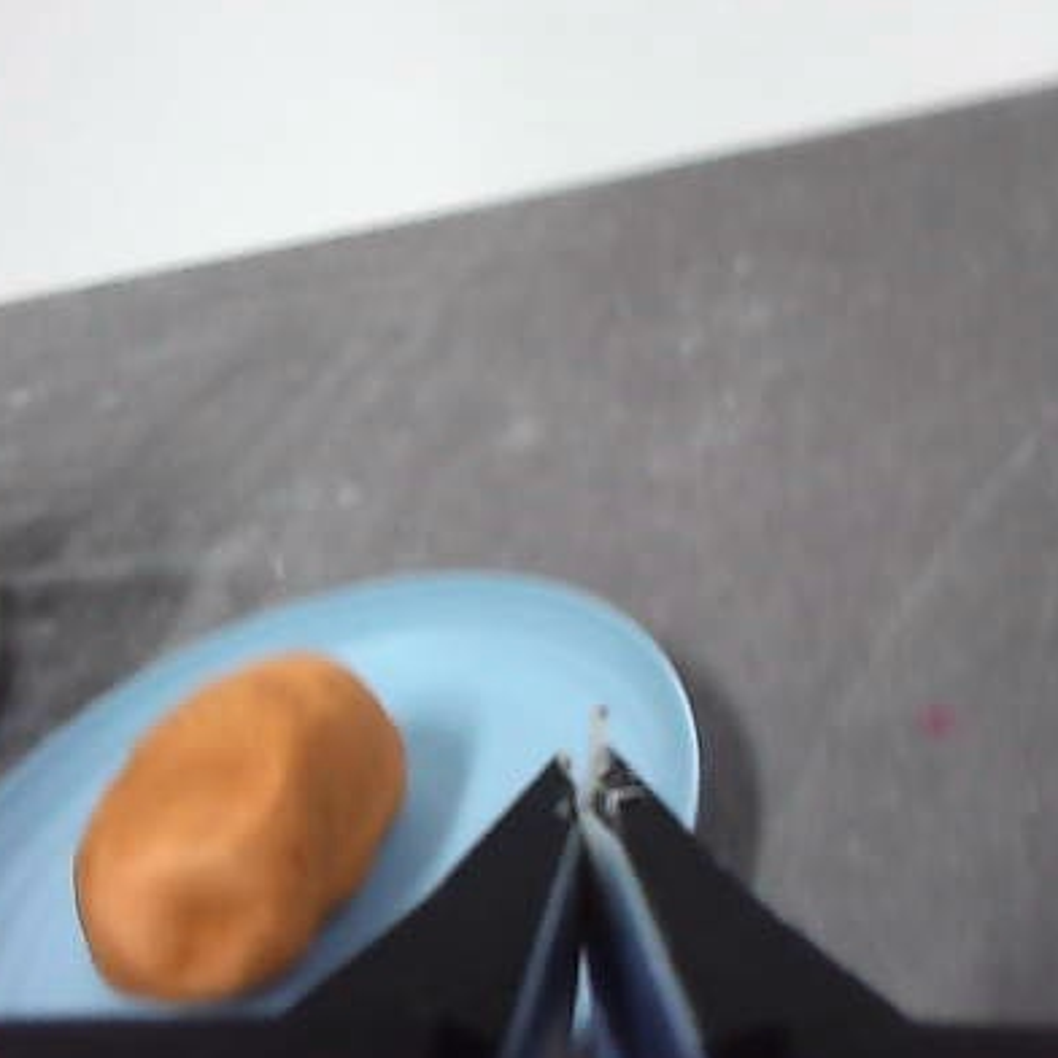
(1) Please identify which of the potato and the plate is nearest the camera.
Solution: potato
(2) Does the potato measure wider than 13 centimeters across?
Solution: No.
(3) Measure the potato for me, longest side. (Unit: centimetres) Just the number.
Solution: 8.4
